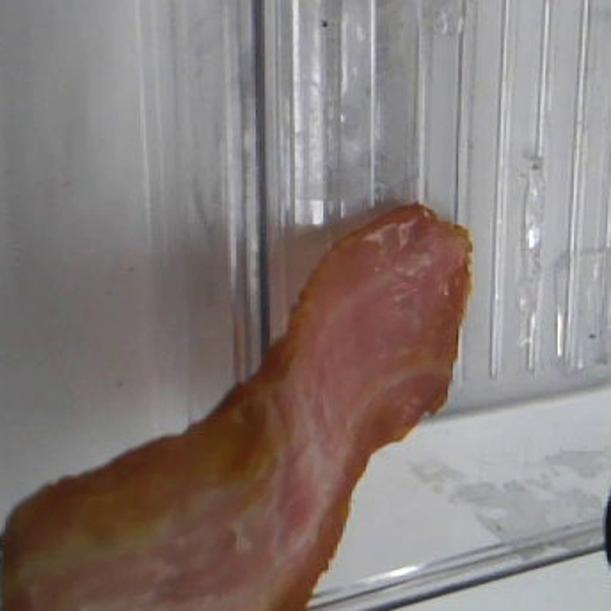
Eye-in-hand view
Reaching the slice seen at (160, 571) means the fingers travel 1.2cm left, 0.4cm down and 1.1cm back.
